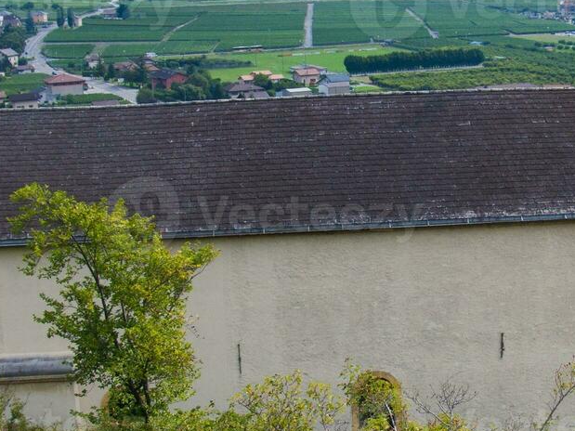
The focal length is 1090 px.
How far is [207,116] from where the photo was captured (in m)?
19.4

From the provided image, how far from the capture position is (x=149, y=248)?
1608 cm

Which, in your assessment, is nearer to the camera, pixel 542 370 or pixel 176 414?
pixel 176 414

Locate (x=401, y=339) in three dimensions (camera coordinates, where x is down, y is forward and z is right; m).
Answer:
(2.06, 17.95, 1.89)

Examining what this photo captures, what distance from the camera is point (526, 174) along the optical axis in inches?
711

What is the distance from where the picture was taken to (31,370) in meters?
17.7

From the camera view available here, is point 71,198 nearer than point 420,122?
Yes

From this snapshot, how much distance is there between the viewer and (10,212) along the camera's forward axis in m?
17.9

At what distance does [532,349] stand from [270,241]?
15.6 feet

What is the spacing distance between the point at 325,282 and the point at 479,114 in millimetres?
4175

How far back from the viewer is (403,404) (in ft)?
52.5

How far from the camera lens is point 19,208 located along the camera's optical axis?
58.5 ft

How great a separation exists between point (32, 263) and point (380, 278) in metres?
5.66

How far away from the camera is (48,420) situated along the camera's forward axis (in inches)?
697

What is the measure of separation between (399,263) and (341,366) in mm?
1964

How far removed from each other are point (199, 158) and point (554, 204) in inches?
236

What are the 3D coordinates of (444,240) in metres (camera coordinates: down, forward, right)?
(0.40, 17.72, 2.57)

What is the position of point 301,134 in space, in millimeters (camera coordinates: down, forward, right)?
(-1399, 18868, 247)

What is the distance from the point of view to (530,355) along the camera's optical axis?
1803 cm

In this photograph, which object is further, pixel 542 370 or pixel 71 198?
pixel 542 370

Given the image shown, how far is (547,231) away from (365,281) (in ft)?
10.3
